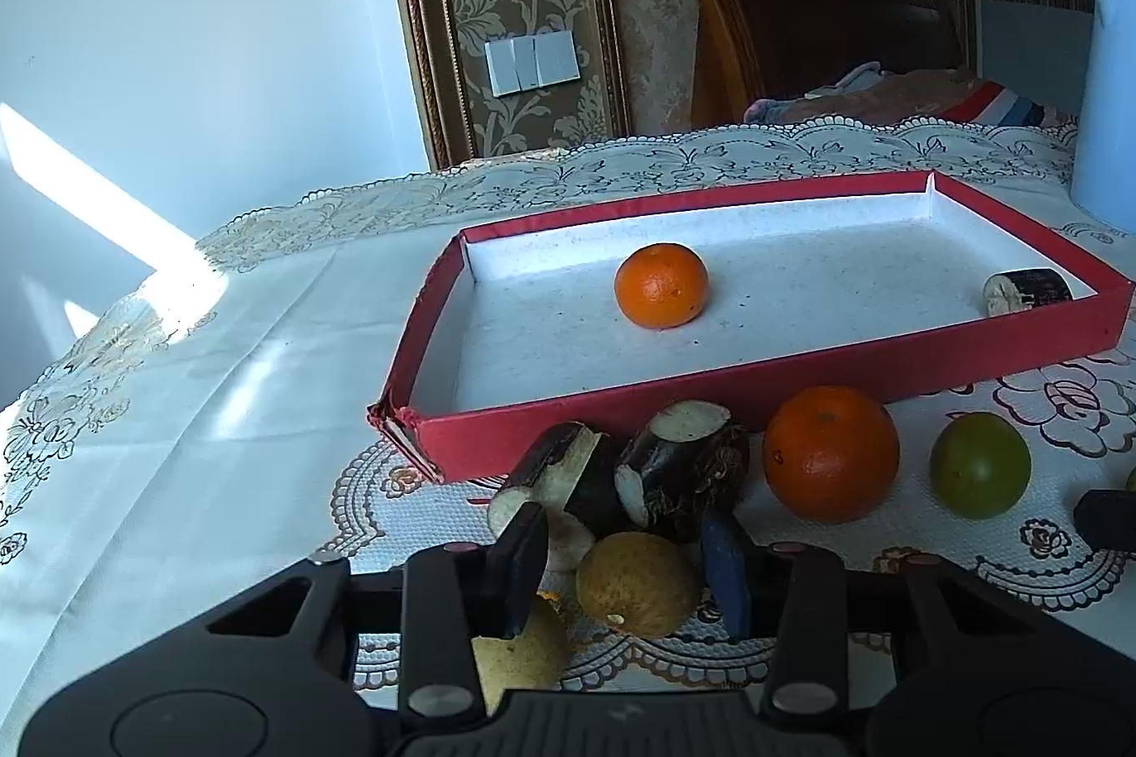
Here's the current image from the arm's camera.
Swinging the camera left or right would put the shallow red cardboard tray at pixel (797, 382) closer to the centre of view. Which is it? right
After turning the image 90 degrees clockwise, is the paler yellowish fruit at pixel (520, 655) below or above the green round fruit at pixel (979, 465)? above
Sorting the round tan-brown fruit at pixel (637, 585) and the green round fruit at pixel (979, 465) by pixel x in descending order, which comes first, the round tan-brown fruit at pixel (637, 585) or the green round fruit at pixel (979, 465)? the green round fruit
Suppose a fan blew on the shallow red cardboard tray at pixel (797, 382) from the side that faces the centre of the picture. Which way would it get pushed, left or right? right
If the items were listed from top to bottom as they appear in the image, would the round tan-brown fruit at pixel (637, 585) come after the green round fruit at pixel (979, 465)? yes
